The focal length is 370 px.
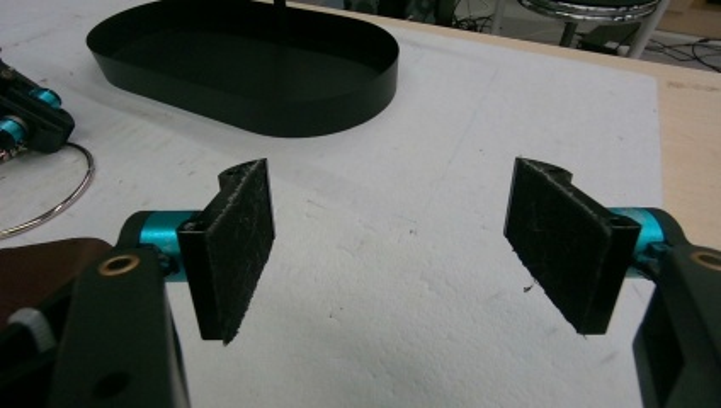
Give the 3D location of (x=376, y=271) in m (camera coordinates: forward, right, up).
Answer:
(0.185, 0.008, -0.034)

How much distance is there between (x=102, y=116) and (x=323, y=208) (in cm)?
21.0

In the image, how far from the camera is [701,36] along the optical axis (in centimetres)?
184.6

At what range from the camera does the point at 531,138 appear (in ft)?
0.847

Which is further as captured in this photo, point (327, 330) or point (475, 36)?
point (475, 36)

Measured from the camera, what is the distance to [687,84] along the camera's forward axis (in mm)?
317

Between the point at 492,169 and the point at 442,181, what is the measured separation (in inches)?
1.37

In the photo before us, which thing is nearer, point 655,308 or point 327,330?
point 655,308

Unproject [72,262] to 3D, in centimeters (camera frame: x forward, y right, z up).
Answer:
(16.0, -12.6, -2.6)

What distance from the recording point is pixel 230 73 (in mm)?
334

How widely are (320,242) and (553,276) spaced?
0.422 feet

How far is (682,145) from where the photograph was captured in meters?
0.254

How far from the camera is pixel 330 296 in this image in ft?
0.576

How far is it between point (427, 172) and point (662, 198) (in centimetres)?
13.7

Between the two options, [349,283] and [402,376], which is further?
[349,283]

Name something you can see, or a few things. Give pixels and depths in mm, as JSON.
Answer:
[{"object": "brown zip pouch", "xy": [43, 262], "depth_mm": 160}, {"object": "black oval tray", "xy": [323, 119], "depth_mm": 256}]

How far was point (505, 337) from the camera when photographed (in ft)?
0.524

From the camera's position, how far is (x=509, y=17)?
6.728 feet
